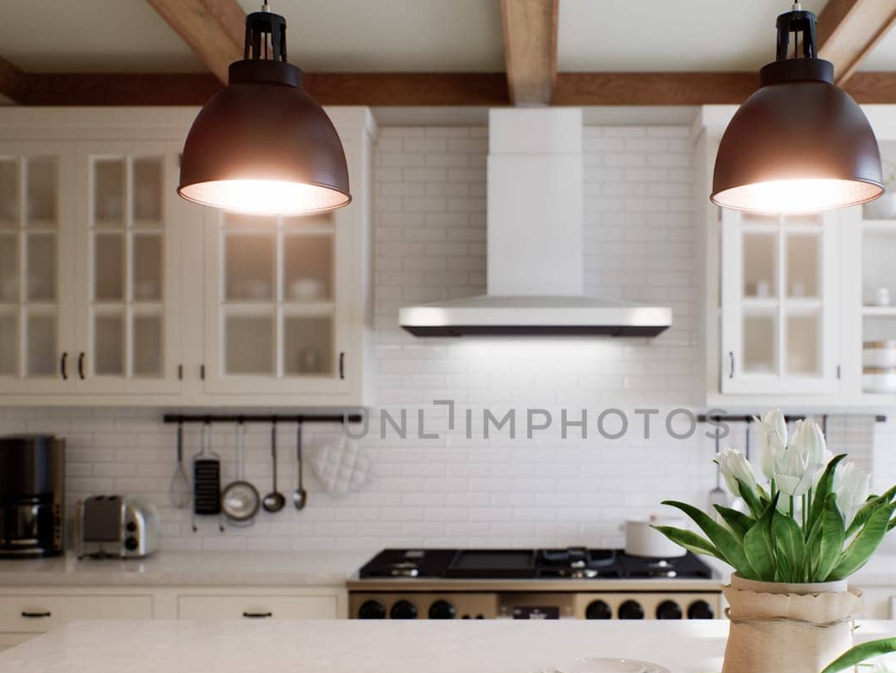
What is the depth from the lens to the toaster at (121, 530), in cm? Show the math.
Edges: (75, 528), (155, 528)
True size across the line of sight ≈ 33.1 cm
Apparent size = 155 - 75 = 80 px
Focal length ≈ 920 px
Depth = focal length × true size / apparent size = 920 × 33.1 / 80 = 380.6 cm
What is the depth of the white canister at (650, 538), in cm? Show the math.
Edges: (624, 549), (685, 549)
True size across the line of sight ≈ 25.4 cm
Apparent size = 685 - 624 = 61 px
Depth = focal length × true size / apparent size = 920 × 25.4 / 61 = 383.1 cm
